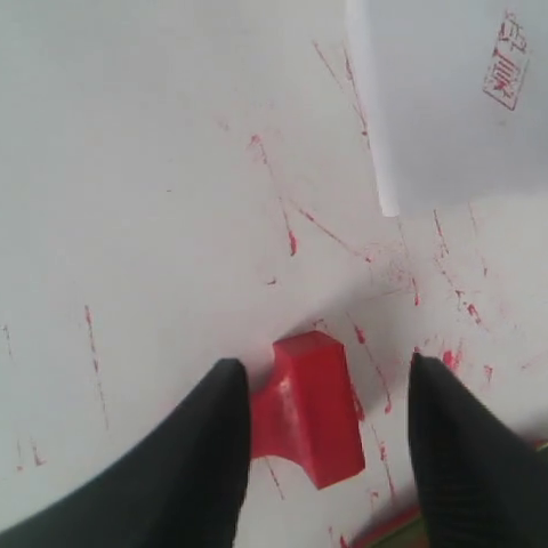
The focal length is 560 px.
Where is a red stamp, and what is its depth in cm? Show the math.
Position in the image: (510, 56)
Endpoints: (498, 101), (520, 26)
Size in the image = sqrt((520 - 498)^2 + (101 - 26)^2) = 78 px
Physical size ≈ 3.3 cm
Distance = focal length * physical size / size in the image = 560 * 3.3 / 78 = 23.7 cm
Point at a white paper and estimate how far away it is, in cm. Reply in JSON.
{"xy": [490, 96], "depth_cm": 22.3}
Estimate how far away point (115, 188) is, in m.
0.160
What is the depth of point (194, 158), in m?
0.170
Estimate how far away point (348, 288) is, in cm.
19.6
